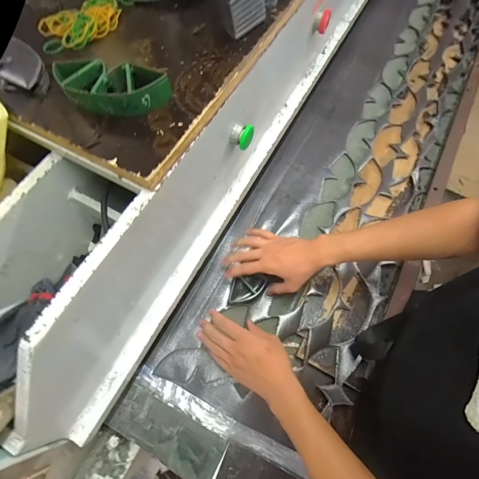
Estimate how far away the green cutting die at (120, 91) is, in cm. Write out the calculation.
Endpoints: (53, 75), (173, 92)
Actual size ≈ 14.1 cm
Apparent size = √((173 - 53)² + (92 - 75)²) = 121 px
Focal length ≈ 290 px
Distance from the camera = focal length · actual size / apparent size = 290 · 14.1 / 121 = 33.8 cm
